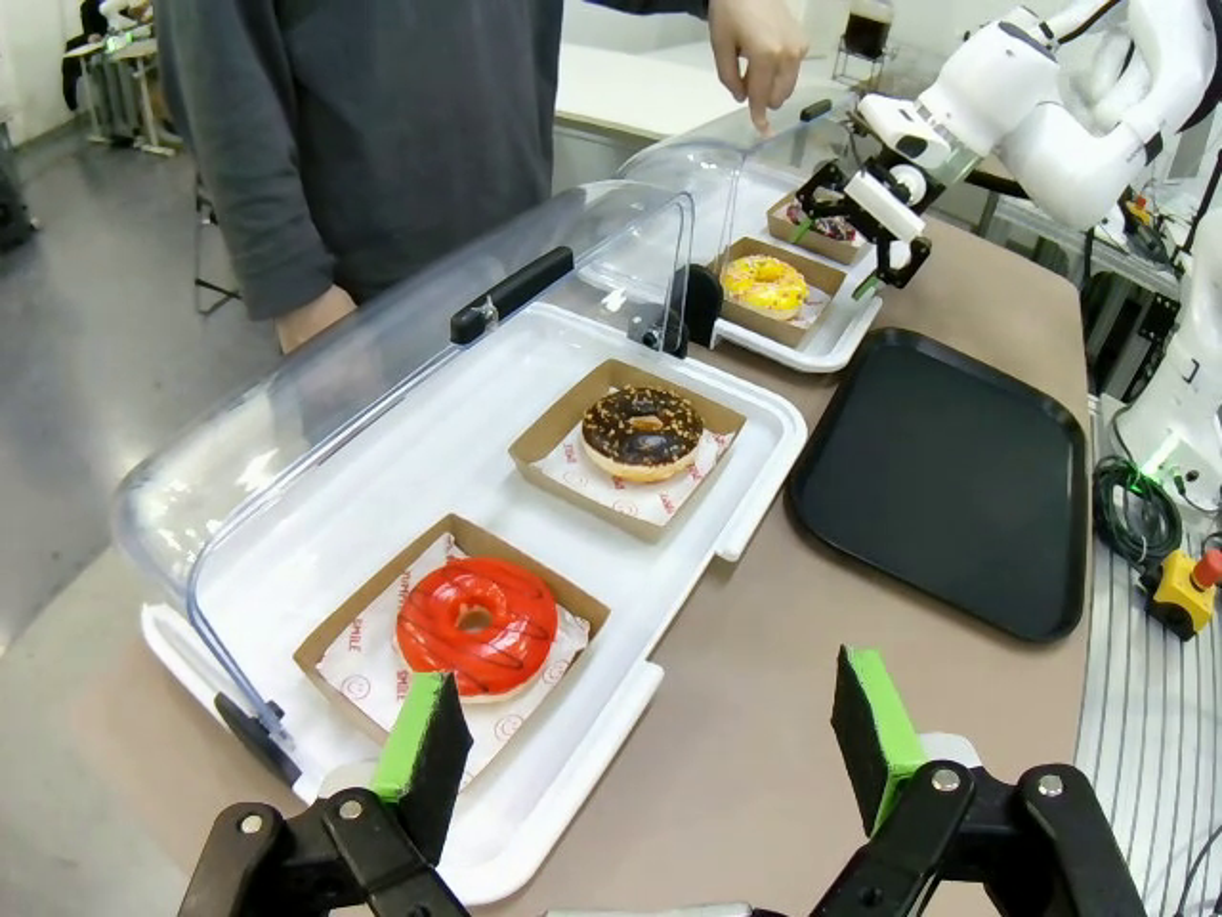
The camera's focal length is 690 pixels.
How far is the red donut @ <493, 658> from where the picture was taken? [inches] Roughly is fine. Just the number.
15

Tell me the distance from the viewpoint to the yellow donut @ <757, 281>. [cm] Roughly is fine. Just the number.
70

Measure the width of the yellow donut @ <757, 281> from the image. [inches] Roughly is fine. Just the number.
4

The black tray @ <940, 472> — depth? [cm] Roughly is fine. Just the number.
57

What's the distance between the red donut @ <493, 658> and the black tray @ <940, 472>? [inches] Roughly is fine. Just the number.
17

